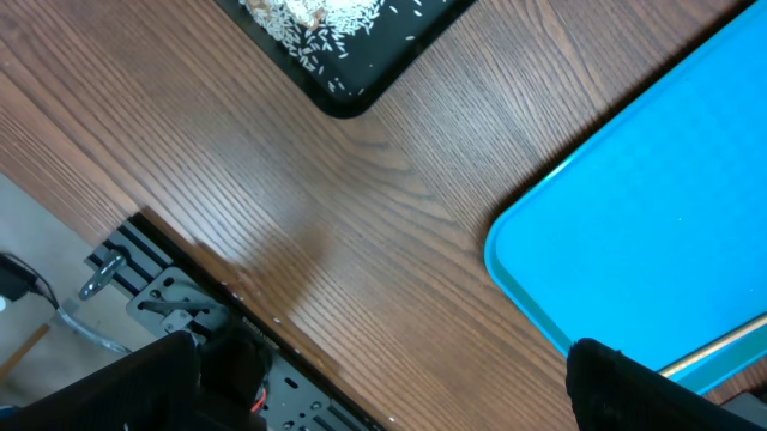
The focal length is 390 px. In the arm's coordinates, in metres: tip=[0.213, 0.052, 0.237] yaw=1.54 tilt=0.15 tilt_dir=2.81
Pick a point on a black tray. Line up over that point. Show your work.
Black tray: at (381, 53)
Spot straight below the gripper: (372, 164)
Gap right in the image ~ 0.006 m
Gap up in the image ~ 0.088 m
Image right, in the arm's axes = (cos(yaw), sin(yaw)) = (cos(1.54), sin(1.54)) = (0.031, 1.000)
Image up, in the arm's axes = (-sin(yaw), cos(yaw)) = (-1.000, 0.031)
Move = gap right * image right + gap up * image up = 0.006 * (0.031, 1.000) + 0.088 * (-1.000, 0.031) = (-0.088, 0.009) m
New position = tip + move = (0.213, 0.052) + (-0.088, 0.009) = (0.125, 0.061) m
Length of the move = sqrt((-0.088)**2 + 0.009**2) = 0.088 m
Lined up already (within 0.02 m)? 0.088 >= 0.02, so no
